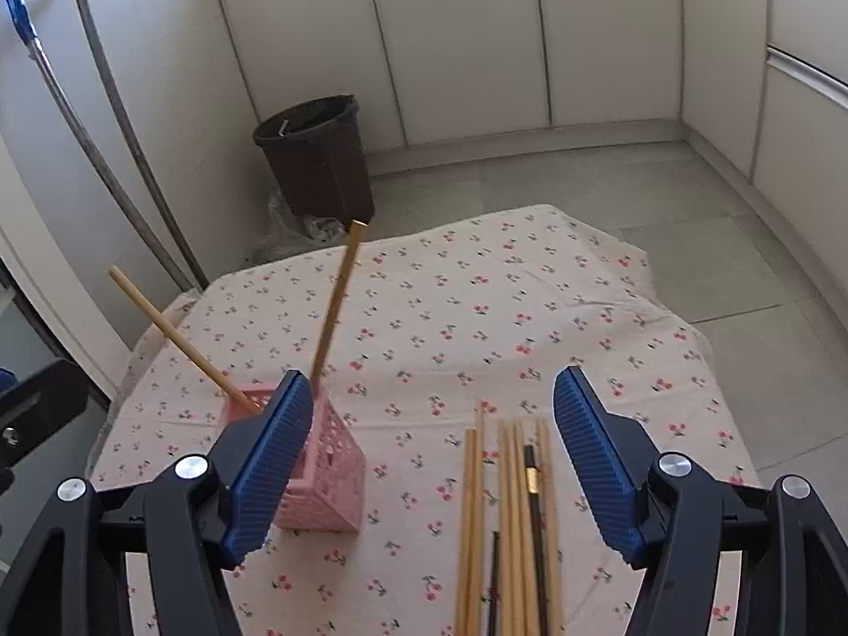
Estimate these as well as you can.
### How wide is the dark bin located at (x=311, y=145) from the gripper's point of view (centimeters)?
21.4 centimeters

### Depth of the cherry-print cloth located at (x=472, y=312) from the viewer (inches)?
16.9 inches

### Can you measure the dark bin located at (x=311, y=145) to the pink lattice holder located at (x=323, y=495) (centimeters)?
79.3 centimeters

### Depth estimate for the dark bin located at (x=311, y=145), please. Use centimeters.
89.9 centimeters

